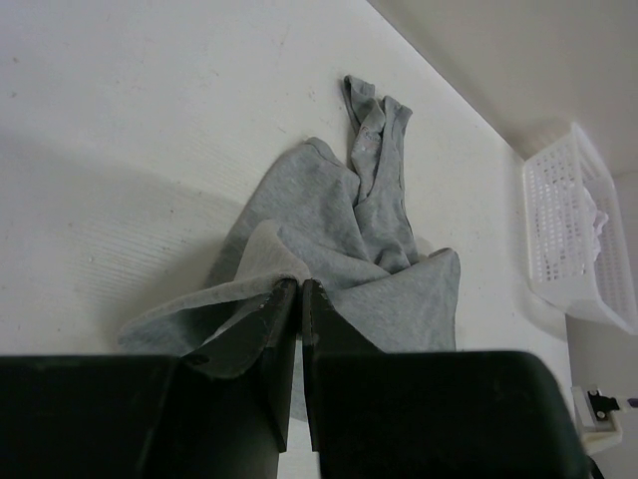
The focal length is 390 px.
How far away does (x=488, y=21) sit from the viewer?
55.5 cm

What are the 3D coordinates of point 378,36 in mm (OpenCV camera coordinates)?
(90, -283, 523)

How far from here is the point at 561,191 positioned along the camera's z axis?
0.68m

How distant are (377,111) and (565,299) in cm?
46.9

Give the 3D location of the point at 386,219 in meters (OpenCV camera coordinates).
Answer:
(0.082, -0.029, 0.427)

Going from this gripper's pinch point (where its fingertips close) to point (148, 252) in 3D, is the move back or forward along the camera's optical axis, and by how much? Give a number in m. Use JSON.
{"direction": "forward", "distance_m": 0.124}

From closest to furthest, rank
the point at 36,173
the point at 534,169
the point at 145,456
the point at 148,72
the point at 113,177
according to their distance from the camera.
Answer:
the point at 145,456 → the point at 36,173 → the point at 113,177 → the point at 148,72 → the point at 534,169

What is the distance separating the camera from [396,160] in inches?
18.63

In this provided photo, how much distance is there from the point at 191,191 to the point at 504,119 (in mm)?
652

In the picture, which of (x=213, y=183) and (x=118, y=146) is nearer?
(x=118, y=146)

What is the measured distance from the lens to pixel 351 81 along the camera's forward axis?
44.5 centimetres

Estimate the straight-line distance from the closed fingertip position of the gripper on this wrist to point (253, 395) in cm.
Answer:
8.8

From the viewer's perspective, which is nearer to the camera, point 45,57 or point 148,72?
point 45,57

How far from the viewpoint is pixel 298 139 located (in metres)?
0.39

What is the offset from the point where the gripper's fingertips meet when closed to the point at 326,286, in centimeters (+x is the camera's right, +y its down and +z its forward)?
(1.8, 2.1, 20.3)

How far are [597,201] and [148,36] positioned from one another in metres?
0.90

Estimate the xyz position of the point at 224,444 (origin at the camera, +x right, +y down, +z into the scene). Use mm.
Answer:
(-12, 28, 55)

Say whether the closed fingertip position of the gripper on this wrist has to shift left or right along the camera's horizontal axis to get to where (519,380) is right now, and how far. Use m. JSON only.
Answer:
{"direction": "right", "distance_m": 0.022}

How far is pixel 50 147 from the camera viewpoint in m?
0.25

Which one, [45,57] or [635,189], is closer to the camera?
[45,57]

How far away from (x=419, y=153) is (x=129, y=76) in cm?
37.1

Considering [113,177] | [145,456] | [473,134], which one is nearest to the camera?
[145,456]

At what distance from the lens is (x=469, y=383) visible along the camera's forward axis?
0.105 feet

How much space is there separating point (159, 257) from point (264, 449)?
0.23 metres

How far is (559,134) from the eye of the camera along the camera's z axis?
28.67 inches

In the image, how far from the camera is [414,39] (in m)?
0.59

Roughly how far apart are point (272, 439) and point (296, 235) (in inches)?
10.38
